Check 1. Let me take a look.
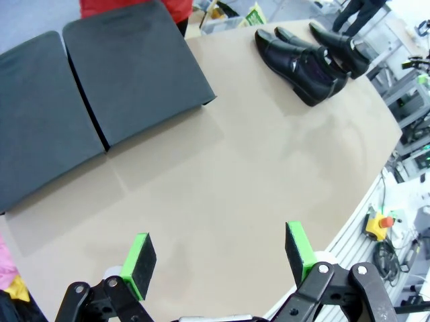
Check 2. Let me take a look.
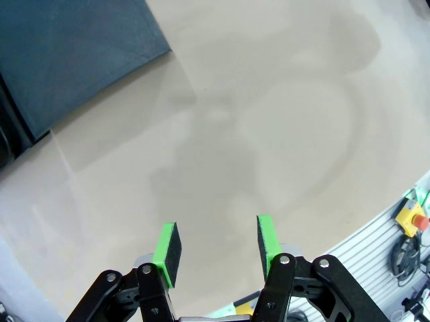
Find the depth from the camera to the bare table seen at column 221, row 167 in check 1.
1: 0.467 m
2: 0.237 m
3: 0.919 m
1
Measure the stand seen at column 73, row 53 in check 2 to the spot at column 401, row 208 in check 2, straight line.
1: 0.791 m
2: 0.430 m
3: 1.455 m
1
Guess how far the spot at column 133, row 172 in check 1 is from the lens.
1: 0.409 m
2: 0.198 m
1
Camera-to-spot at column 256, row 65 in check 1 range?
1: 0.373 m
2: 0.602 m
2
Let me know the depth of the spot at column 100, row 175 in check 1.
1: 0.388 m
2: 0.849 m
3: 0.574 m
1
